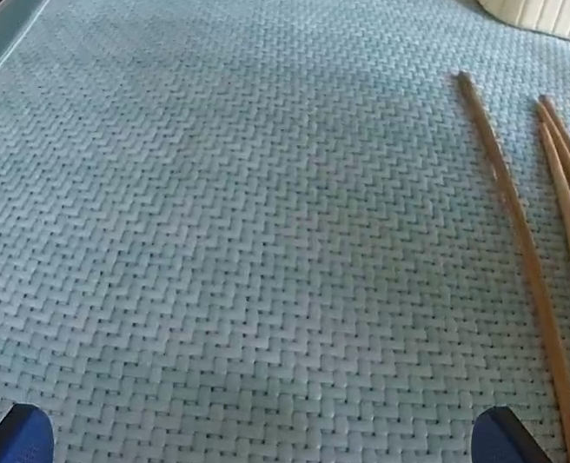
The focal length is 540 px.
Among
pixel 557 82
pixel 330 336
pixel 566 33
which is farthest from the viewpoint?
pixel 566 33

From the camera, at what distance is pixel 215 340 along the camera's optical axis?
16.0 cm

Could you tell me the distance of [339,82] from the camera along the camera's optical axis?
0.877 feet

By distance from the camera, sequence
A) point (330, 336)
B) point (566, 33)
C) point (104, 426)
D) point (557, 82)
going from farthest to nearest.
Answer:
point (566, 33) > point (557, 82) > point (330, 336) > point (104, 426)

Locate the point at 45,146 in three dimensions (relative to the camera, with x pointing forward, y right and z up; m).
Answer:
(0.217, -0.104, 0.038)

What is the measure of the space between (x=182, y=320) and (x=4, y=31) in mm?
244

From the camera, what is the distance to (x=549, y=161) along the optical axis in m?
0.237

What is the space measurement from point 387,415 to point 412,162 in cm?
11.8

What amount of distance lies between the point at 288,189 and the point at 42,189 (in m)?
0.098

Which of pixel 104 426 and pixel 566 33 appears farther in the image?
pixel 566 33

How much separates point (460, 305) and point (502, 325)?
0.054 ft

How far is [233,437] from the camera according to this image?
13.9cm

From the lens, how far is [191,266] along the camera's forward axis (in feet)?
0.585

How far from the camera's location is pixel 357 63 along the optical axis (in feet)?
0.924

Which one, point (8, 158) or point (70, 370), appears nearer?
point (70, 370)

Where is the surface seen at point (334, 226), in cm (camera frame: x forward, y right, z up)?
(19.7, 1.8, 0.2)

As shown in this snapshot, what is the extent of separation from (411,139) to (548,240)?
7.7 centimetres

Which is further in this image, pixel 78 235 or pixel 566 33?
pixel 566 33

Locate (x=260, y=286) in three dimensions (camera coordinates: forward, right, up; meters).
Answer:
(0.176, -0.008, -0.018)

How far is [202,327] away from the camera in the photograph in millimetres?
163

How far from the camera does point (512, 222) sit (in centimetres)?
20.7

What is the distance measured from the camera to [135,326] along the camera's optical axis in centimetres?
16.2

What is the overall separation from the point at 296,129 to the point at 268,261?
0.251 ft
